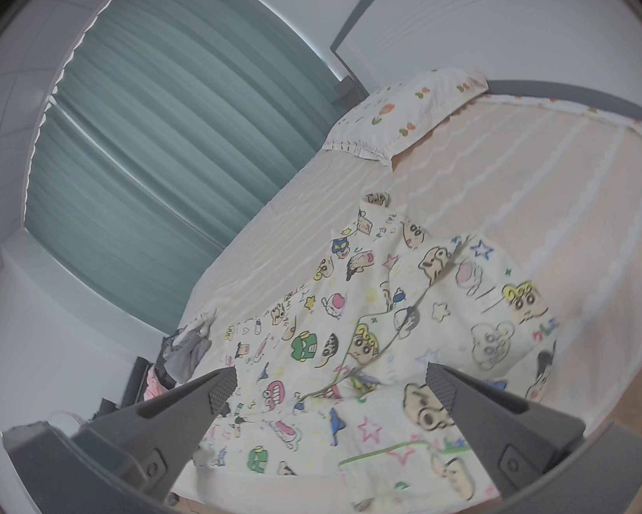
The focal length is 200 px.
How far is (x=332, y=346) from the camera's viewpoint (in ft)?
0.850

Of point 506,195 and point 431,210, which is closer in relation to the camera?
point 506,195

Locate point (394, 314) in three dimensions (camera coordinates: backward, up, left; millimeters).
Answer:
(-222, -67, -86)

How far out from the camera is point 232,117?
123.1cm

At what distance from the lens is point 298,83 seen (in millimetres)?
1214

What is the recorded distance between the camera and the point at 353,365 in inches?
8.47

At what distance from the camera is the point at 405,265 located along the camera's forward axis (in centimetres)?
24.3

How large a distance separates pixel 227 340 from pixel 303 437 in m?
0.378

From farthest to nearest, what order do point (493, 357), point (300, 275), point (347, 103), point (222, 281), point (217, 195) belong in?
point (217, 195) > point (347, 103) > point (222, 281) > point (300, 275) > point (493, 357)

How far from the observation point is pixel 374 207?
30.5 cm

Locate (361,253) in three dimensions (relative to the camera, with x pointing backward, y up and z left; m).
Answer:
(-0.311, 0.006, -0.063)

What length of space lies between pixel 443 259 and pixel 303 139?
1.537 meters

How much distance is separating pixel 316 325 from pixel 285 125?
1.518m

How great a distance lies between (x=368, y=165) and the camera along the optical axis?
1.821 ft

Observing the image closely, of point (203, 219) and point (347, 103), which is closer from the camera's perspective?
point (347, 103)

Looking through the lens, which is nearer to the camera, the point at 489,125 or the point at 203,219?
the point at 489,125

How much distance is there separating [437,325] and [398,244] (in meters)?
0.130

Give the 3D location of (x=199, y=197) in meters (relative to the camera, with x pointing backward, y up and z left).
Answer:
(-1.459, 0.489, 0.977)

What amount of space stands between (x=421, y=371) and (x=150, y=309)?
273.6cm

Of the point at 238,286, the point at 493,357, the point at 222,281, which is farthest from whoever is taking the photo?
the point at 222,281

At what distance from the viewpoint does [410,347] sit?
0.186m

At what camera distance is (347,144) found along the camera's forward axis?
2.508ft

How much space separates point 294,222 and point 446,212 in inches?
20.42
